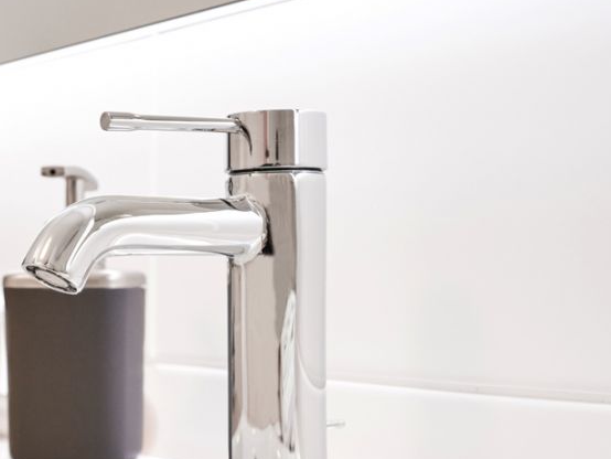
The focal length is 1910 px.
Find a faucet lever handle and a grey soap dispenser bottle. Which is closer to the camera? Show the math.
Faucet lever handle: pixel (245, 136), depth ≈ 84.8 cm
Grey soap dispenser bottle: pixel (74, 364), depth ≈ 94.9 cm
Comparison: 84.8 < 94.9
Closer to the camera: faucet lever handle
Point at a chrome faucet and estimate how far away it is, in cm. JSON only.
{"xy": [255, 288], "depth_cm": 84.7}
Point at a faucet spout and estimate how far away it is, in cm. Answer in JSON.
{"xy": [140, 233], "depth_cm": 78.4}
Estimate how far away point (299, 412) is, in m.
0.84
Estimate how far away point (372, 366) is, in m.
0.91
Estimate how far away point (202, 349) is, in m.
1.01
